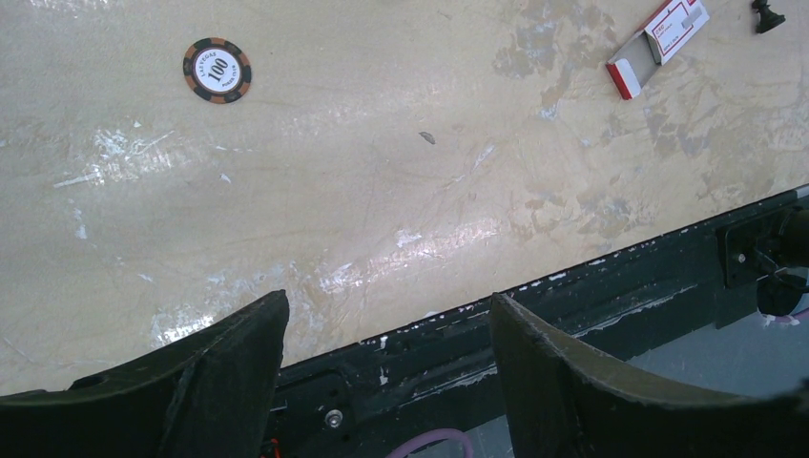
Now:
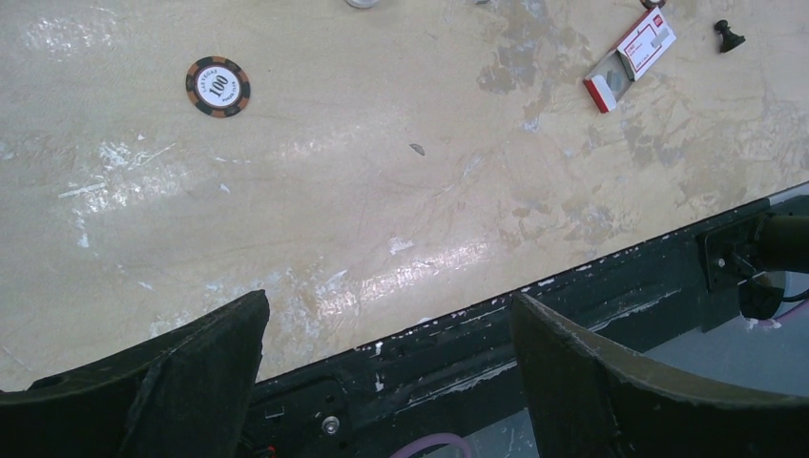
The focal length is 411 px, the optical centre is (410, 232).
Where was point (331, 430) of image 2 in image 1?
[334, 424]
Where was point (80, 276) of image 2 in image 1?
[79, 268]
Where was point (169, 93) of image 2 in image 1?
[166, 77]
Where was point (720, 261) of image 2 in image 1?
[740, 257]
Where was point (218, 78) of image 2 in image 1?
[218, 62]
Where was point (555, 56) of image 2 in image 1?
[577, 38]
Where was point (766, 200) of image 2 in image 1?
[793, 193]
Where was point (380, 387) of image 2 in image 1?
[384, 381]
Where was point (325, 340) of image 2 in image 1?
[329, 333]
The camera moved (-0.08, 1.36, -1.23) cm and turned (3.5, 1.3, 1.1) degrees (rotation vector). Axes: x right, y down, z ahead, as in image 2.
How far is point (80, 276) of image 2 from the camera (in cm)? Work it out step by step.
In image 1: (79, 268)
Lens distortion: small
Corrected for the turn = (79, 268) rotated by (-3.5, -1.3, -1.1) degrees = (62, 301)
Disparity in y = 301 - 276 = 25 px
Pixels from centre = 301 - 232 = 69 px
Depth = (focal length * move down - pixels from centre * move ahead) / disparity = (411 * 1.36 - 69 * (-1.23)) / 25 = (558.96 - (-84.87)) / 25 = 643.83 / 25 = 25.8 cm
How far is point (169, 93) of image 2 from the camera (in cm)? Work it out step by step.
In image 1: (166, 77)
Lens distortion: small
Corrected for the turn = (166, 77) rotated by (-3.5, -1.3, -1.1) degrees = (156, 108)
Disparity in y = 108 - 93 = 15 px
Pixels from centre = 108 - 232 = -124 px
Depth = (focal length * move down - pixels from centre * move ahead) / disparity = (411 * 1.36 - (-124) * (-1.23)) / 15 = (558.96 - 152.52) / 15 = 406.44 / 15 = 27.1 cm
